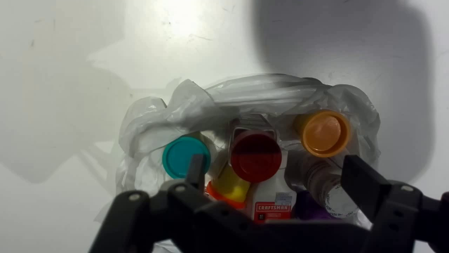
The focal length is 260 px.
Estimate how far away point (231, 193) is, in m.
0.291
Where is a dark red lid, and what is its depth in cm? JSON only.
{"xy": [256, 156], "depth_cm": 24.1}
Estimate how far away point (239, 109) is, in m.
0.264
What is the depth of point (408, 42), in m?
0.301
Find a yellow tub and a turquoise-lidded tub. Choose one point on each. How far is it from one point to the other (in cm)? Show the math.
Yellow tub: at (229, 186), depth ≈ 29.2 cm
Turquoise-lidded tub: at (182, 158), depth ≈ 26.9 cm
Gap in the image plane ≈ 6.1 cm
Depth gap = 29.2 − 26.9 = 2.3 cm
Total distance = √(gap in the image plane² + depth gap²) = √(6.1² + 2.3²) = 6.5 cm
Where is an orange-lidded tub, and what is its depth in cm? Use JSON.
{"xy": [324, 133], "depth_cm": 27.2}
